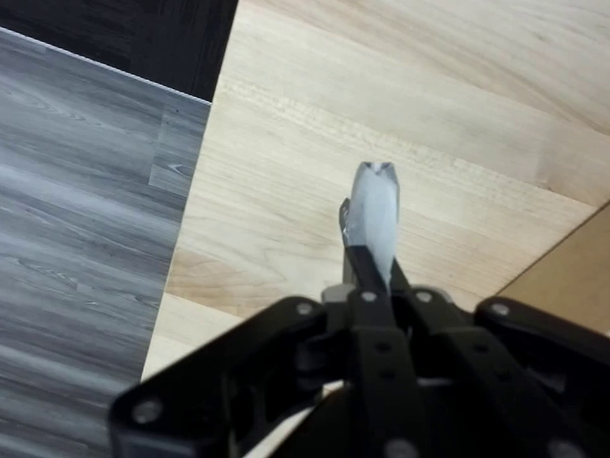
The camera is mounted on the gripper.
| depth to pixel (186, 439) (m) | 0.08 |
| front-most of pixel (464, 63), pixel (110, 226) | pixel (464, 63) |
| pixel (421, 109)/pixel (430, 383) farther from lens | pixel (421, 109) |
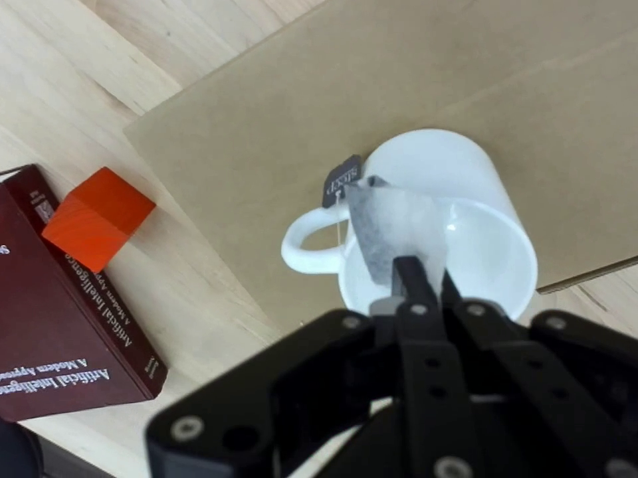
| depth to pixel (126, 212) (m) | 0.38 |
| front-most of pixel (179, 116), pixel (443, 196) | pixel (443, 196) |
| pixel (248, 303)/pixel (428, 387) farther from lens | pixel (248, 303) |
